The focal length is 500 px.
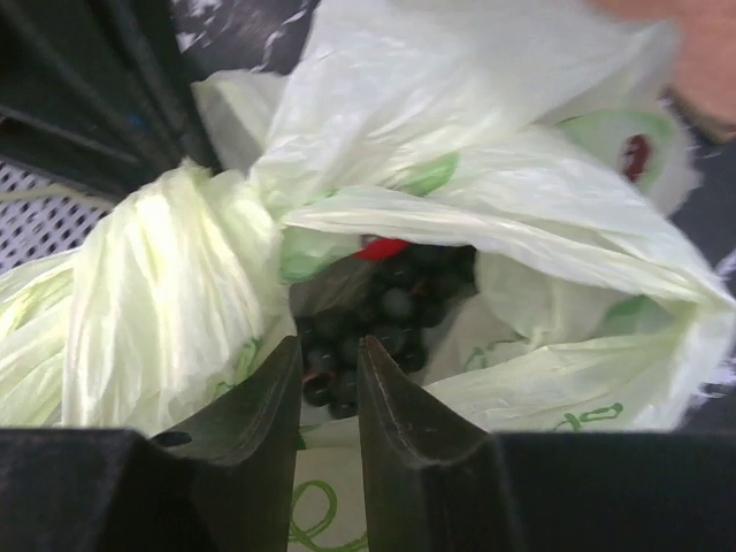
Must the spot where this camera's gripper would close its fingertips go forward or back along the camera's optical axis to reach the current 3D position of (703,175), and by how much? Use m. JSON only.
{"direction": "forward", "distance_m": 0.130}

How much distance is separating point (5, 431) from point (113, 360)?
3.49 inches

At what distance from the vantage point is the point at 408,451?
0.220 feet

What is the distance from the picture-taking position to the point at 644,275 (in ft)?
0.419

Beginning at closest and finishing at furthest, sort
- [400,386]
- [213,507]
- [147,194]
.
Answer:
1. [213,507]
2. [400,386]
3. [147,194]

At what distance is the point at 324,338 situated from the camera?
0.269 m

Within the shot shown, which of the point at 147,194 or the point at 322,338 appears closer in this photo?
the point at 147,194

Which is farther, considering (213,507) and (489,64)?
(489,64)

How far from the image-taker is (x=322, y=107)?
0.433ft

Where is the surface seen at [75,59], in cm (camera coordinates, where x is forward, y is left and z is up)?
(11.1, 6.8, 5.0)

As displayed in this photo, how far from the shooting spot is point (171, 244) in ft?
0.388

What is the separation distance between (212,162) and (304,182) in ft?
0.118

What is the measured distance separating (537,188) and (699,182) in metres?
0.203

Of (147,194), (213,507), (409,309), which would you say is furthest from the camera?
(409,309)

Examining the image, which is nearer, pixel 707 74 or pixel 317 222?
pixel 317 222

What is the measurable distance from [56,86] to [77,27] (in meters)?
0.026

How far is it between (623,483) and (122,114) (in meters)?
0.131

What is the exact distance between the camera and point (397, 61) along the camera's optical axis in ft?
0.440

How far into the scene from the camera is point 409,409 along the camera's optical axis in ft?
0.293

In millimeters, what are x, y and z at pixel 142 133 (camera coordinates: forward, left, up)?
(128, 60, 38)

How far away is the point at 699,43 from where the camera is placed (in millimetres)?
268

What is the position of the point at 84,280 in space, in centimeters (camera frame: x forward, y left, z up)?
(12.0, 7.1, -0.1)

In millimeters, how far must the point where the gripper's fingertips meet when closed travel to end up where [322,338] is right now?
122

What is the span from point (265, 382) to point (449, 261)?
0.575 ft

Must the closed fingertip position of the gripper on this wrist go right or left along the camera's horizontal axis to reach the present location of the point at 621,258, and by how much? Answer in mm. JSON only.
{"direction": "right", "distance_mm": 74}

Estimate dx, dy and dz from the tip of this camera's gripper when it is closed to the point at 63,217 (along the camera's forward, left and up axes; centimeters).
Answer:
(19.2, 20.5, 6.2)

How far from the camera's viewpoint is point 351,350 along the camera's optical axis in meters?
0.265
